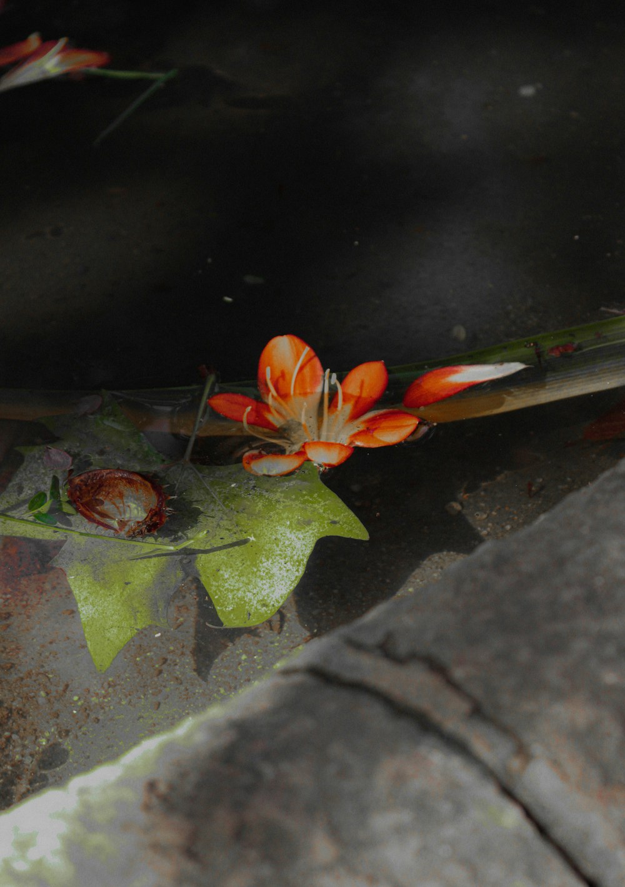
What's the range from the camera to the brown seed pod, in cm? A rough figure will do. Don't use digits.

Thirty-two centimetres.

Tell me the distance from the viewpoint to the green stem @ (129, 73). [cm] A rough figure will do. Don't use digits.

Forty-nine centimetres.

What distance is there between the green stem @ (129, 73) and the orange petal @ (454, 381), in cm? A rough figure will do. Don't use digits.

Twenty-three centimetres.

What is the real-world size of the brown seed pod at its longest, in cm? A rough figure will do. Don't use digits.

Three centimetres.

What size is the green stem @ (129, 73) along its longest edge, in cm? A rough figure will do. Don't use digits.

Four centimetres.

